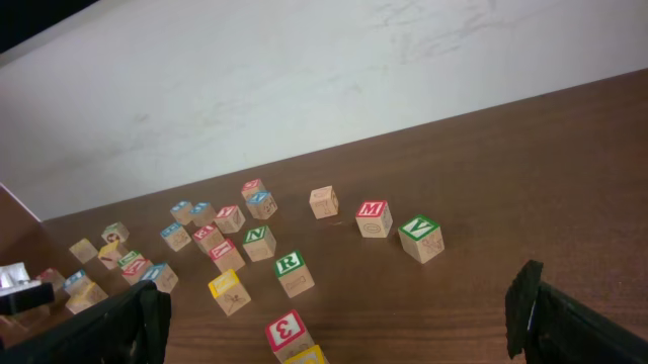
- Sideways distance, fingertips to the cube seen at (x=372, y=216) (cm)? Round it. Tell me briefly.
- Looks like 5 centimeters to the right.
- Sideways distance, fingertips to the block seen at (x=421, y=239) (cm)? Round it. Tell me briefly.
- Looks like 9 centimeters to the right.
